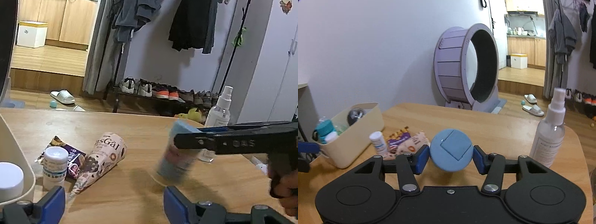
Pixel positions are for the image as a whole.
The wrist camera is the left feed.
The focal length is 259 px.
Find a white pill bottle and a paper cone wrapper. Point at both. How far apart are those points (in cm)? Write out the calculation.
White pill bottle: at (55, 166), depth ≈ 26.7 cm
Paper cone wrapper: at (102, 161), depth ≈ 31.3 cm
Offset in the image plane ≈ 4.9 cm
Depth offset = 31.3 - 26.7 = 4.6 cm
Total distance = √(offset in the image plane² + depth offset²) = √(4.9² + 4.6²) = 6.7 cm
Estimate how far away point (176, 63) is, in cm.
217.6
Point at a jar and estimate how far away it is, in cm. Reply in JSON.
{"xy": [175, 158], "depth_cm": 28.6}
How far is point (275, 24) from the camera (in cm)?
167.0
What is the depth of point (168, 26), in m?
2.029
